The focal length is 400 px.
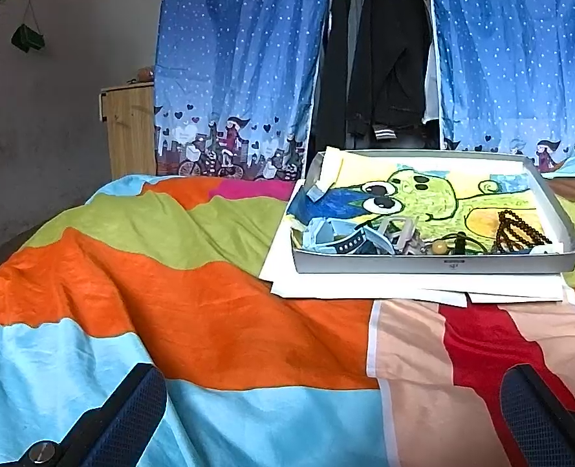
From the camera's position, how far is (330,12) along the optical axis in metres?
1.14

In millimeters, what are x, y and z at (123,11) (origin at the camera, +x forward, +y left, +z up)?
(2330, 1195, 1566)

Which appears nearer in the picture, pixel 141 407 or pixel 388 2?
pixel 141 407

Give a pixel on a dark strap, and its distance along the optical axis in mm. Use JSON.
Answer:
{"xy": [350, 245], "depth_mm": 435}

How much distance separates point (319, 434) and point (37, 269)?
1.456ft

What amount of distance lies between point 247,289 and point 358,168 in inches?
11.47

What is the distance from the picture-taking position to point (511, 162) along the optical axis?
1.869 feet

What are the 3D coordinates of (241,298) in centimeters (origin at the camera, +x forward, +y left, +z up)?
(42.4, 5.0, -7.0)

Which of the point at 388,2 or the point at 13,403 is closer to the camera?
the point at 13,403

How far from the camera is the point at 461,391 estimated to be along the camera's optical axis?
0.28 m

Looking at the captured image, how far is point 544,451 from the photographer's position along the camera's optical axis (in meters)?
0.07

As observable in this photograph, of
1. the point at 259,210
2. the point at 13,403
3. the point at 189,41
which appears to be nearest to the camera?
the point at 13,403

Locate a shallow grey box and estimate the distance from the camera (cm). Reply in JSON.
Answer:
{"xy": [434, 262], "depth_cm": 41.6}

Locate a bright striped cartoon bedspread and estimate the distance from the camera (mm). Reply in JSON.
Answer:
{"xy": [197, 308], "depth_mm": 426}

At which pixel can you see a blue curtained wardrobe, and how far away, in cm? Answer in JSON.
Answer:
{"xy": [379, 31], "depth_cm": 112.7}

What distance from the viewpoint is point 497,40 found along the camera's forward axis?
1.02m

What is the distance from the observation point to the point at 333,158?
613 millimetres

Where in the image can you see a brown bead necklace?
[518,231]

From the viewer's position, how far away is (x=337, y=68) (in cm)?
119.4

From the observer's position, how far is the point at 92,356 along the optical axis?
0.31 meters

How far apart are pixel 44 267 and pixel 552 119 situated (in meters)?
1.35

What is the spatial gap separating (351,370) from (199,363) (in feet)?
0.46
